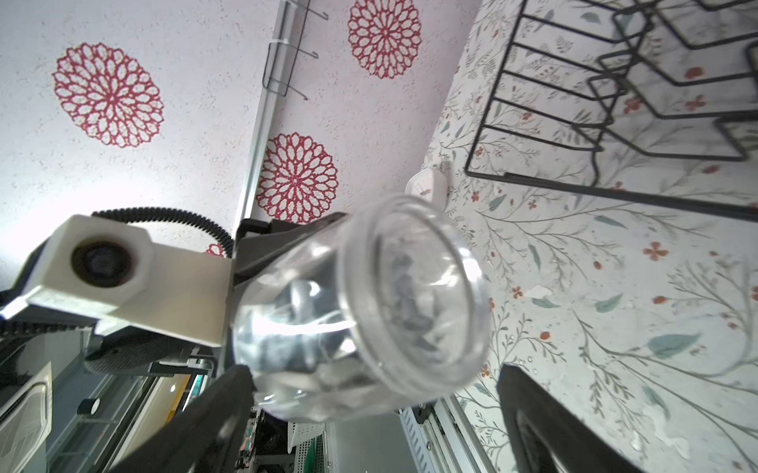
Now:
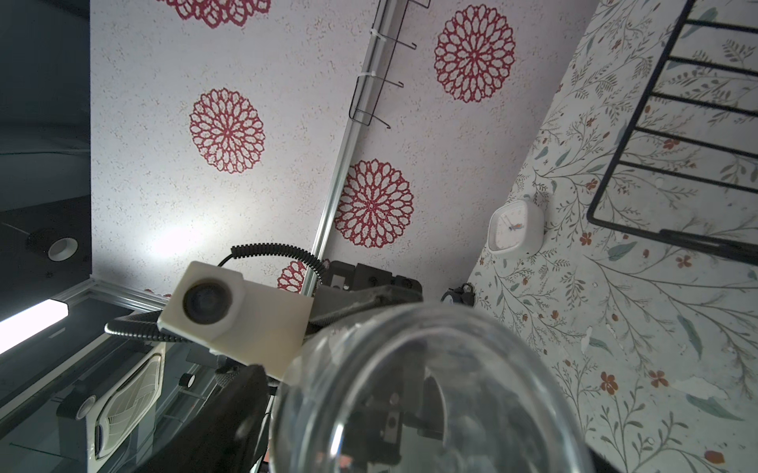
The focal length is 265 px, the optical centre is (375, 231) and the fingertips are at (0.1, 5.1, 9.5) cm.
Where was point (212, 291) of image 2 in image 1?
[109, 251]
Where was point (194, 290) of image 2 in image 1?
[84, 250]
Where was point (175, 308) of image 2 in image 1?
[62, 269]
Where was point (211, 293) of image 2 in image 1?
[108, 253]
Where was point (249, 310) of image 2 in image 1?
[160, 272]
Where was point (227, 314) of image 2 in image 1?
[135, 275]
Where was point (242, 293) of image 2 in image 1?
[150, 252]
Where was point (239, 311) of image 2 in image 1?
[149, 271]
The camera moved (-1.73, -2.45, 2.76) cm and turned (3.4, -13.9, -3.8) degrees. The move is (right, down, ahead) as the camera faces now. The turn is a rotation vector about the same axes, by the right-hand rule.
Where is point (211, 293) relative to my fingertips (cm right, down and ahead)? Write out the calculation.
In image 1: (108, 253)
Lens distortion: small, but non-square pixels can throw off triangulation
Depth by eye ≈ 12.7 cm
Right of the camera ≈ -7.9 cm
Down from the camera ≈ 2.8 cm
From the fingertips = (right, down, depth) - fingertips = (-7.9, 2.8, 12.7) - (0.1, 5.1, 9.5) = (-8.0, -2.3, 3.2) cm
Between the fingers? no
